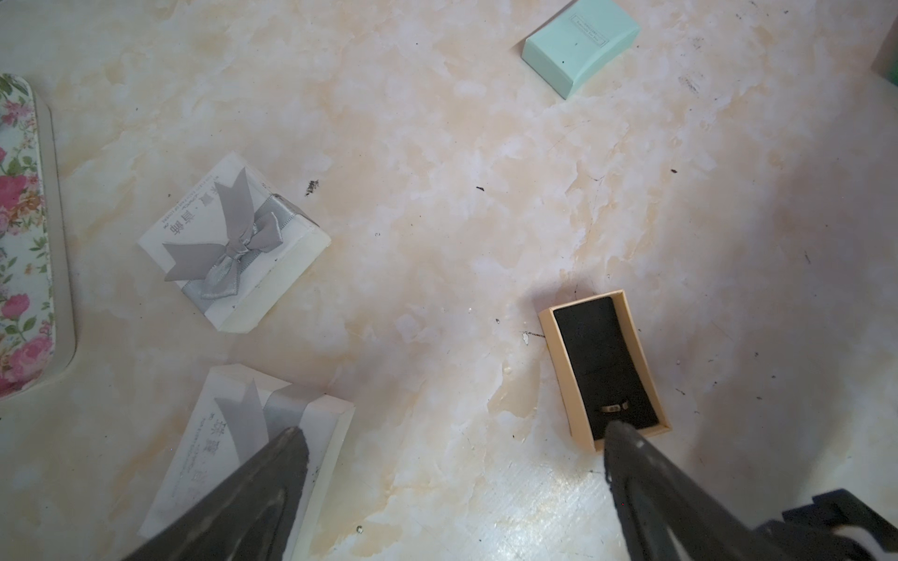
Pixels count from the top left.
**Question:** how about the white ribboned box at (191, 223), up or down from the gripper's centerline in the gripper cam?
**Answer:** Up

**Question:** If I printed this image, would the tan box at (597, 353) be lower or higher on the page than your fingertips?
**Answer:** Higher

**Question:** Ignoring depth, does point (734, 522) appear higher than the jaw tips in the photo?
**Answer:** No

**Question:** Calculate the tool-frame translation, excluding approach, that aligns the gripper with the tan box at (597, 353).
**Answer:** Right by 8.8 centimeters, down by 4.3 centimeters

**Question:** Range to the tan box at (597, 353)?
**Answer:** 19.3 centimeters

